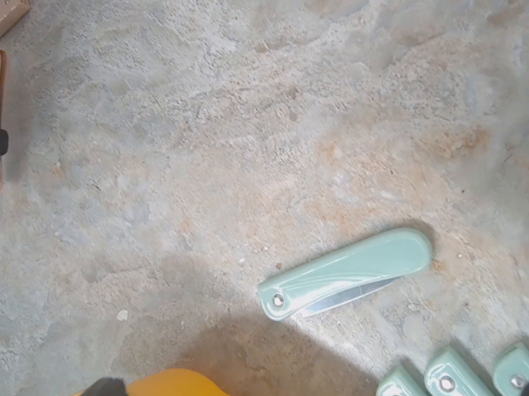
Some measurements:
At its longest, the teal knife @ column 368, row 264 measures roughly 100 millimeters.
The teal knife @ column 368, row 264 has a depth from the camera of 212 millimeters.
